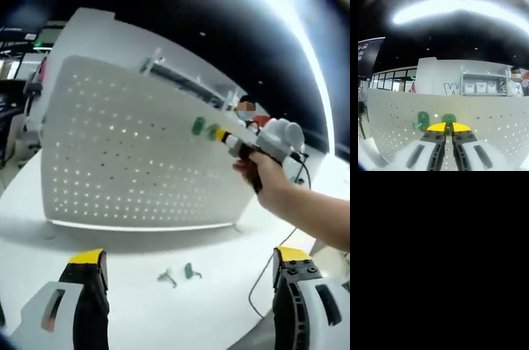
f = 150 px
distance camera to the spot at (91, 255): 87 mm
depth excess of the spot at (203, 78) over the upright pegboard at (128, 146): 2456 mm
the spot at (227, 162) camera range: 438 mm
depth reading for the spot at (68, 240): 274 mm
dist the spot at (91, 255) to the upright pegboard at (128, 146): 243 mm
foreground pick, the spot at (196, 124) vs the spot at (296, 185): the spot at (296, 185)
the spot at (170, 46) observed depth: 2184 mm
